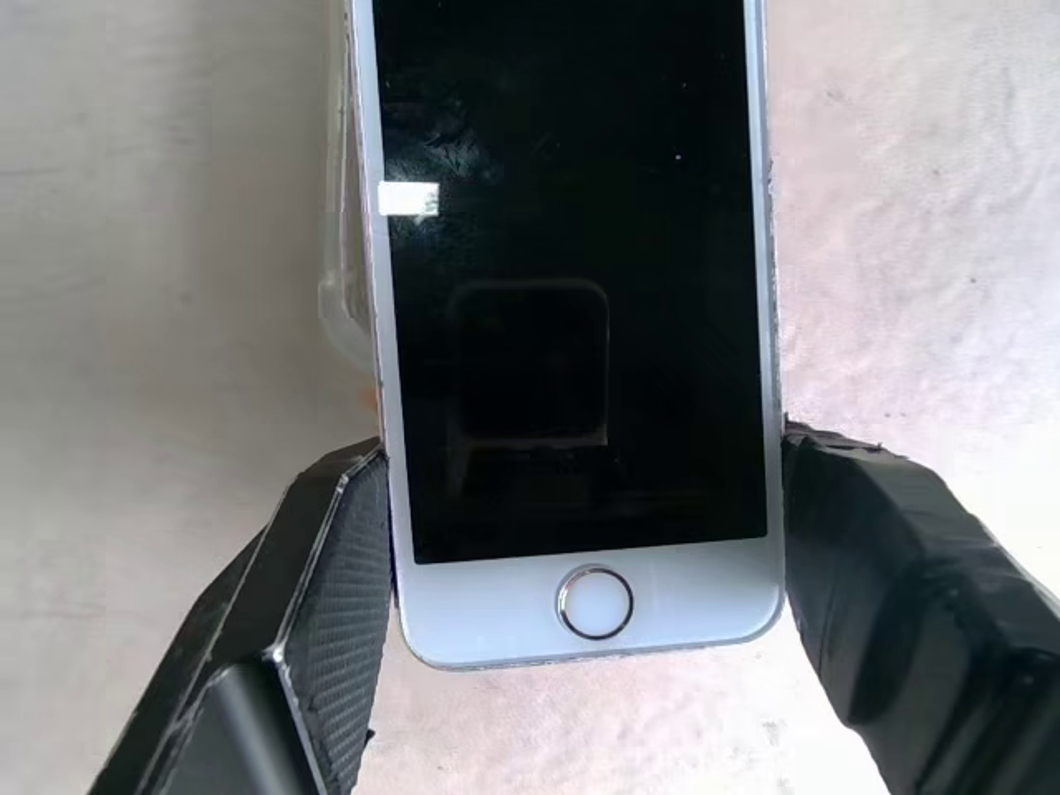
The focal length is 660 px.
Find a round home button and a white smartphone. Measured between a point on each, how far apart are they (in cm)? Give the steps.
Round home button: pixel (593, 603), depth: about 8.9 cm
White smartphone: pixel (560, 158), depth: about 8.6 cm
Offset across the image: about 6.0 cm
Depth offset = 8.9 - 8.6 = 0.3 cm
Straight-line distance = sqrt(offset across the image^2 + depth offset^2) = sqrt(6.0^2 + 0.3^2) = 6.0 cm
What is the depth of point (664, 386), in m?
0.088
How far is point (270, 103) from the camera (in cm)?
10.3
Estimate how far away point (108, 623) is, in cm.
11.2
